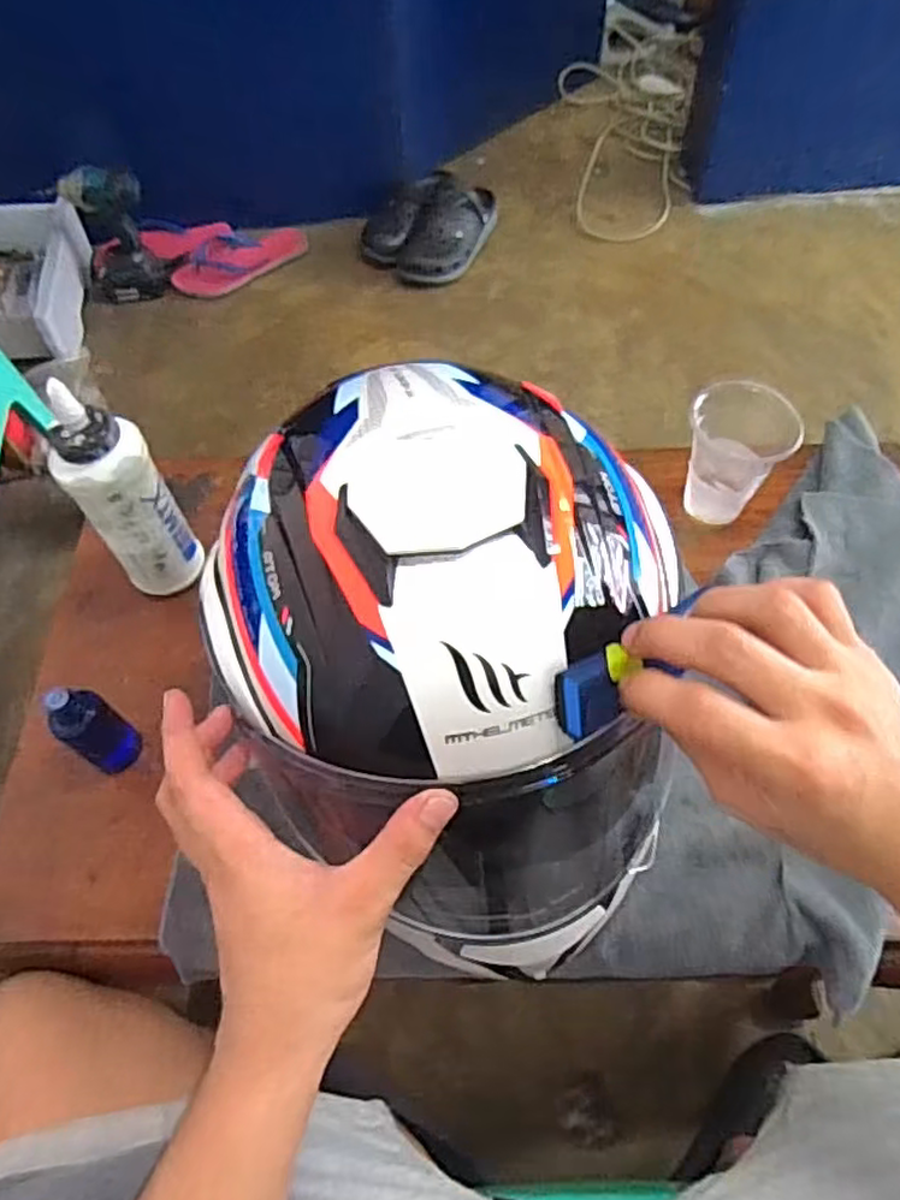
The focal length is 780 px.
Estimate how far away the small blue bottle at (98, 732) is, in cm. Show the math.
Endpoints: (47, 692), (134, 764)
Physical span ≈ 7.8 cm
Span in the image = √((134 - 47)² + (764 - 692)²) = 113 px
Distance from the camera = focal length × physical span / span in the image = 780 × 7.8 / 113 = 53.8 cm
